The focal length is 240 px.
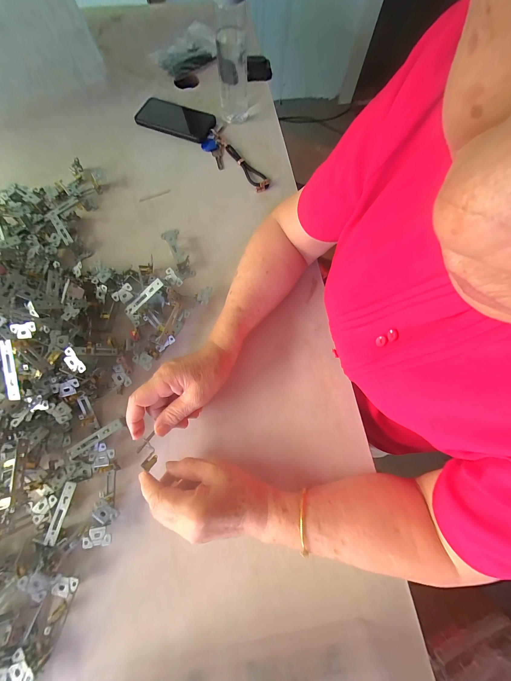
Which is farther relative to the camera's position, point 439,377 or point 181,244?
point 181,244

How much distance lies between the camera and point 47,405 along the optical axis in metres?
0.296

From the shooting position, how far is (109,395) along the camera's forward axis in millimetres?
358

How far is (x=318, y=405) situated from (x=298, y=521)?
0.148 meters

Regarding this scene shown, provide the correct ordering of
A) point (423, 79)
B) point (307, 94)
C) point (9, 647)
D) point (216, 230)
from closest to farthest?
point (423, 79), point (9, 647), point (216, 230), point (307, 94)

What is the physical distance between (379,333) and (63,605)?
0.481 metres

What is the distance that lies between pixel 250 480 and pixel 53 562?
25.7 centimetres

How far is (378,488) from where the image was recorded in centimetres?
29.4

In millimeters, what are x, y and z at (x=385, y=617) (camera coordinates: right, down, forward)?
(157, 333, 291)

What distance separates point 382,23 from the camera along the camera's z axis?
4.412 feet

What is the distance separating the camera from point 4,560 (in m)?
0.298

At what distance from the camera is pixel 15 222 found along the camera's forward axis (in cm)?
41.7

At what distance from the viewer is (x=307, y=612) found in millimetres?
295

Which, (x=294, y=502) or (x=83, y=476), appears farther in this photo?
(x=83, y=476)

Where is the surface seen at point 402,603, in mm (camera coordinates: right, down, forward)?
(179, 320, 295)

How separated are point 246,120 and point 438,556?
2.659 ft

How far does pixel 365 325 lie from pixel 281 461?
21.3 centimetres

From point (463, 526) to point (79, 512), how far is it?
0.437 metres

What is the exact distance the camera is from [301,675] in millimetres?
260

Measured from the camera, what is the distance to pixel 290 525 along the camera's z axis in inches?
10.42

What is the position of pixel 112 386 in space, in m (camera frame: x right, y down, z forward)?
(-0.214, 0.069, 0.361)

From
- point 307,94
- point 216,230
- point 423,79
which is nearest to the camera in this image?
point 423,79

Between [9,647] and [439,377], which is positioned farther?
[9,647]
